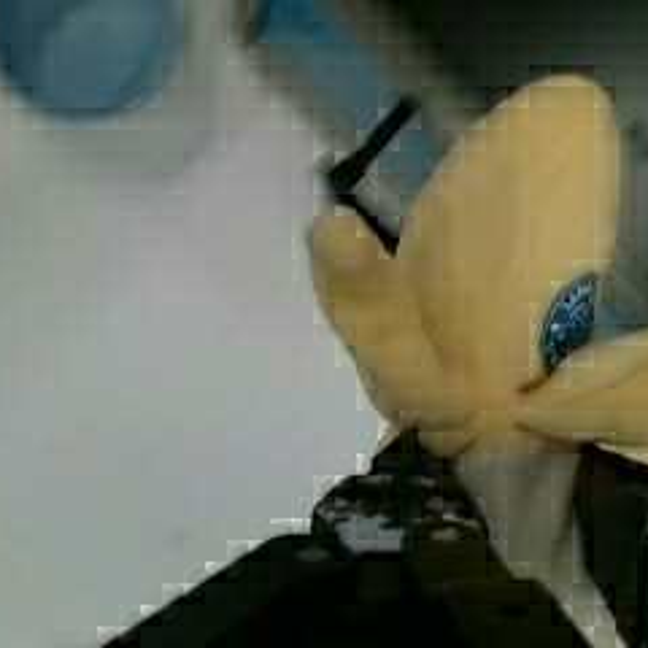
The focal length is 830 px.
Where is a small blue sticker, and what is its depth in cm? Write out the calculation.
Position in the image: (568, 328)
Edges: (554, 368), (585, 276)
Size in the image = sqrt((585 - 554)^2 + (368 - 276)^2) = 97 px
Actual size: about 2.0 cm
Depth = focal length * actual size / size in the image = 830 * 2.0 / 97 = 17.1 cm
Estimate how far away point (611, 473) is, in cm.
14.8
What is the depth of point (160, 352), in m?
0.48
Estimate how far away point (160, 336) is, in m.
0.48
